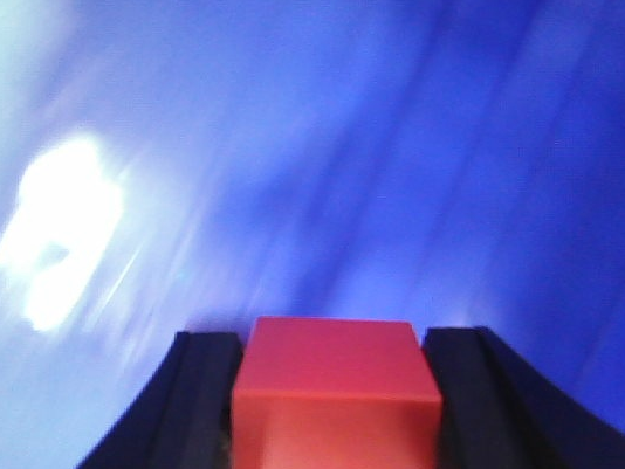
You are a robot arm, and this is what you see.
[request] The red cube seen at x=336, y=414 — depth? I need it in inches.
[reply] about 3.6 inches
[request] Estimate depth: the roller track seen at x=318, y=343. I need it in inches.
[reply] not in view
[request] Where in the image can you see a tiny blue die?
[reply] no tiny blue die visible
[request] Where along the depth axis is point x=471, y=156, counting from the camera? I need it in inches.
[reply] about 10.0 inches
